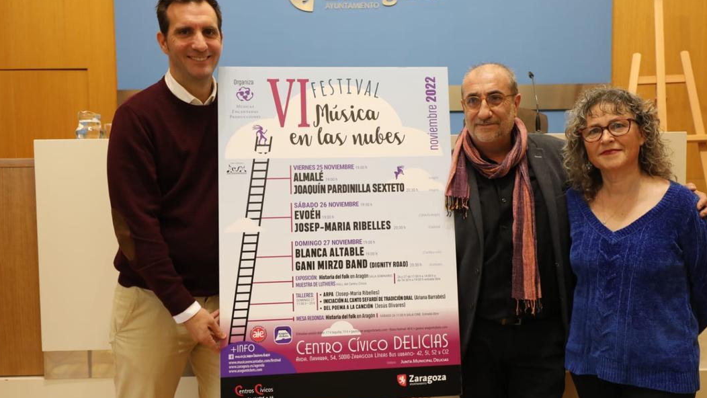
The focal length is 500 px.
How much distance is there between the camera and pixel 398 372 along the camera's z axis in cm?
165

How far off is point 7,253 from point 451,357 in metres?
1.82

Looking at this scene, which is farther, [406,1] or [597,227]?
[406,1]

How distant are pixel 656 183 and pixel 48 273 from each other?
2.21 metres

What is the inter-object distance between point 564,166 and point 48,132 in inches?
176

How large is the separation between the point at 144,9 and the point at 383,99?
11.0 ft

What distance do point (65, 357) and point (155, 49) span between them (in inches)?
116

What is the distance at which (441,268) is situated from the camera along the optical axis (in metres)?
1.66

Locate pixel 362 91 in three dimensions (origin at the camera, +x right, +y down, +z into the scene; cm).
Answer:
(3, -38, 174)

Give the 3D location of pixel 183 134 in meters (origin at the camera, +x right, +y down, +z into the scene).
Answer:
(-0.54, -0.20, 1.59)

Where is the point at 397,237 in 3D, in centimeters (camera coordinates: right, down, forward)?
(15, 13, 168)

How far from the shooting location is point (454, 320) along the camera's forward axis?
165cm

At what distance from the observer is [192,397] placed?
204cm

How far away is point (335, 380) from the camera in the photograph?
1634 millimetres

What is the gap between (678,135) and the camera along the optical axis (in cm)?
200

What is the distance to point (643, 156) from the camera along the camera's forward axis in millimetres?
1437

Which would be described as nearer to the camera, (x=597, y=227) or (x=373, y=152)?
(x=597, y=227)

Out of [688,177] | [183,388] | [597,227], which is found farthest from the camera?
[688,177]

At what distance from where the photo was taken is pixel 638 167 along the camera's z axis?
1439 mm

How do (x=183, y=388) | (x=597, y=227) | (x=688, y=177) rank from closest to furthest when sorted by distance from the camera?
(x=597, y=227)
(x=183, y=388)
(x=688, y=177)

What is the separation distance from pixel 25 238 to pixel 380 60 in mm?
3059

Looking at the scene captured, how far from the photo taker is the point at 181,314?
59.9 inches

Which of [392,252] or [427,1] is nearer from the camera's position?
[392,252]
